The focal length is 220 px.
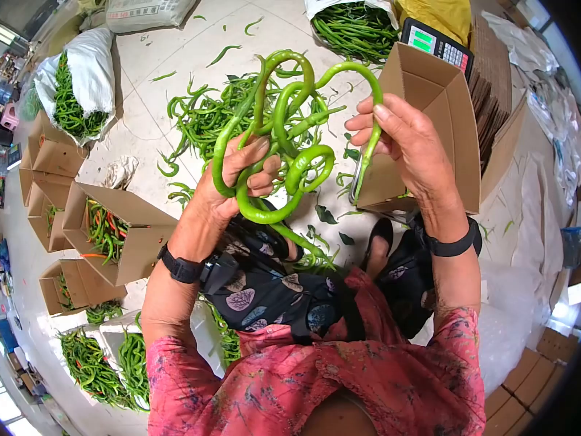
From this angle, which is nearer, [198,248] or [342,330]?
[198,248]

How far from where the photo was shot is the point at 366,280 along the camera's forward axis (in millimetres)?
489

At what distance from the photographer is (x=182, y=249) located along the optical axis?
0.875ft

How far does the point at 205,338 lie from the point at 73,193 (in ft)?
2.23

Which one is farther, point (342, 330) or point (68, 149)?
point (68, 149)

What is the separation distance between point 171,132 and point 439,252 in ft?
3.19

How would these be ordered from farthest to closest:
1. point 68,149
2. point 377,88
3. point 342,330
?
1. point 68,149
2. point 342,330
3. point 377,88

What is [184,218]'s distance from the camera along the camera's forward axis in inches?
10.36

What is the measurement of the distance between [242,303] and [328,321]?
16.3 centimetres

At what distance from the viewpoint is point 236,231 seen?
0.38m

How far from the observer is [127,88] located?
822mm

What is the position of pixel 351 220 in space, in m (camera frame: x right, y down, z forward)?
(0.212, 0.010, 0.755)

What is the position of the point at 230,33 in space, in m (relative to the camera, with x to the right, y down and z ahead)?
(-0.266, -0.899, 0.784)

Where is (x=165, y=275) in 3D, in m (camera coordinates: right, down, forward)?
(-0.169, 0.082, 0.266)

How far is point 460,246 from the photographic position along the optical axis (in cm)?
21.7

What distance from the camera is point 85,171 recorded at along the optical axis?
822 millimetres

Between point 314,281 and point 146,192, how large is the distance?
2.479ft

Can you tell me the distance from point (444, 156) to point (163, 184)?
35.67 inches

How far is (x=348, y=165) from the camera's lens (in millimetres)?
756

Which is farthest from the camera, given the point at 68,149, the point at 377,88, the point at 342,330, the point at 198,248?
the point at 68,149

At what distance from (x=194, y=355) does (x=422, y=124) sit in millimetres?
400

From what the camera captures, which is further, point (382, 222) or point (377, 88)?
point (382, 222)

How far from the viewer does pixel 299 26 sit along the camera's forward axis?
768mm
